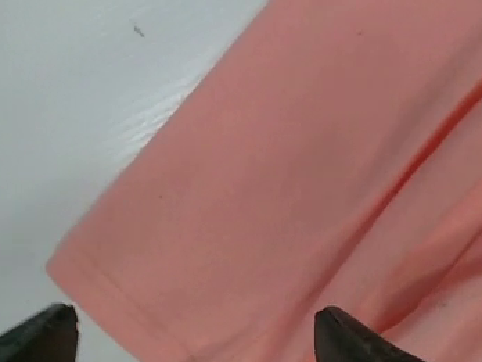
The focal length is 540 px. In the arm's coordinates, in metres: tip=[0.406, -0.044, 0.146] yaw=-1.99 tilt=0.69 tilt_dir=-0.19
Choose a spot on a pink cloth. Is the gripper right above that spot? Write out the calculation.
Pink cloth: pixel (416, 150)
Where the gripper would land: (251, 229)
Gap right in the image: about 0.076 m
Gap up in the image: about 0.038 m
Image right, in the arm's axes = (cos(yaw), sin(yaw)) = (cos(-1.99), sin(-1.99)) = (-0.407, -0.913)
Image up, in the arm's axes = (-sin(yaw), cos(yaw)) = (0.913, -0.407)
Move = gap right * image right + gap up * image up = 0.076 * (-0.407, -0.913) + 0.038 * (0.913, -0.407) = (0.004, -0.085) m
New position = tip + move = (0.406, -0.044) + (0.004, -0.085) = (0.410, -0.129) m
Distance to move = sqrt(0.004^2 + (-0.085)^2) = 0.085 m
Lined up (within 0.02 m)? 0.085 >= 0.02, so no
